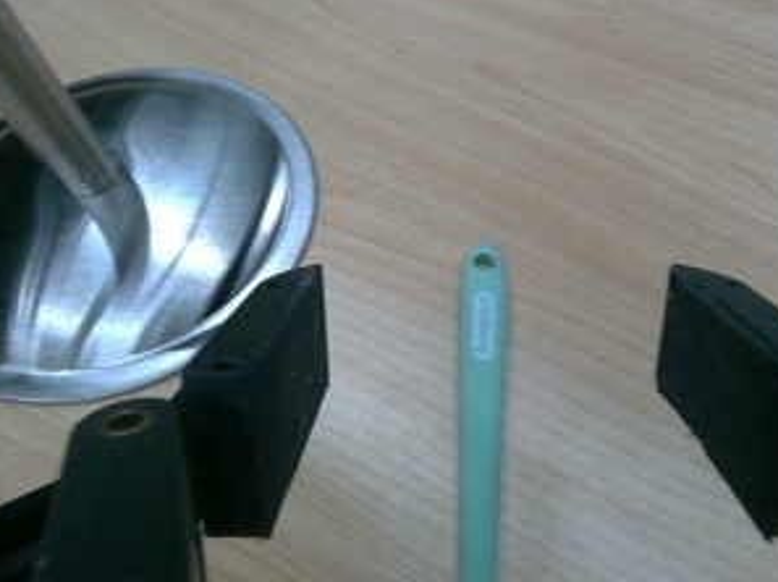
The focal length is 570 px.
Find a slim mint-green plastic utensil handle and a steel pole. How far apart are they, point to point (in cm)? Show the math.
Slim mint-green plastic utensil handle: at (480, 412), depth ≈ 17.3 cm
Steel pole: at (3, 64), depth ≈ 14.9 cm
Offset in the image plane ≈ 16.0 cm
Depth offset = 17.3 - 14.9 = 2.4 cm
Straight-line distance = √(offset in the image plane² + depth offset²) = √(16.0² + 2.4²) = 16.2 cm
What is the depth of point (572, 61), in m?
0.262
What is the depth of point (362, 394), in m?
0.179
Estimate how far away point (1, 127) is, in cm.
22.4
